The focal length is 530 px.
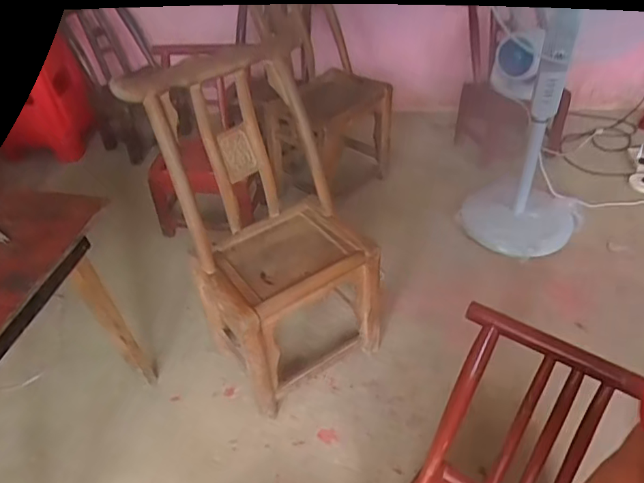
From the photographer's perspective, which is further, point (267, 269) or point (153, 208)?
point (153, 208)

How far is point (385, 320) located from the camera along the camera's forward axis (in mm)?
1602

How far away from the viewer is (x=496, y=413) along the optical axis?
60.31 inches

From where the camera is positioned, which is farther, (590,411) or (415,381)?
(415,381)

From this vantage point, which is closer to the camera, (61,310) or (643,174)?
(61,310)

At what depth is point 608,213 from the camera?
2105 mm

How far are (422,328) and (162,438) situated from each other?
2.648 ft

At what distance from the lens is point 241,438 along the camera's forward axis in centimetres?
142.9

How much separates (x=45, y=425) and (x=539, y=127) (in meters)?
1.834

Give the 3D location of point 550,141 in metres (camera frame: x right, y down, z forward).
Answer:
(1.063, -0.464, 2.459)

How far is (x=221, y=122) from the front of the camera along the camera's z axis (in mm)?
1802

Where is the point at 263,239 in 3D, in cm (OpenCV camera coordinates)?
(-15.4, -0.6, 140.0)

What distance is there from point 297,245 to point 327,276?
0.132 m

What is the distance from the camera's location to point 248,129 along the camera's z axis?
1273 millimetres

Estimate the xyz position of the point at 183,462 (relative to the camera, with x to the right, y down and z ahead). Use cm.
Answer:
(-36.5, 58.1, 139.4)

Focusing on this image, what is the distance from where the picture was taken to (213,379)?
1560 mm

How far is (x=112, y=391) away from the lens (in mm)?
1524

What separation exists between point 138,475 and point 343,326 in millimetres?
704

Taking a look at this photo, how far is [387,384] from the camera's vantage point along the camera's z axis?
1.542 metres

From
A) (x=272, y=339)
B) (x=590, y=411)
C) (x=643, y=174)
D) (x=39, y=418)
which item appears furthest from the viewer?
(x=643, y=174)

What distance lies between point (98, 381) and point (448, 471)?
102.5 centimetres

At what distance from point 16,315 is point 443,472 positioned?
868 millimetres

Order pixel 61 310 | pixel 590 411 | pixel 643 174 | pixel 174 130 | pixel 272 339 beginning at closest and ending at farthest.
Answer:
pixel 590 411 < pixel 174 130 < pixel 272 339 < pixel 61 310 < pixel 643 174
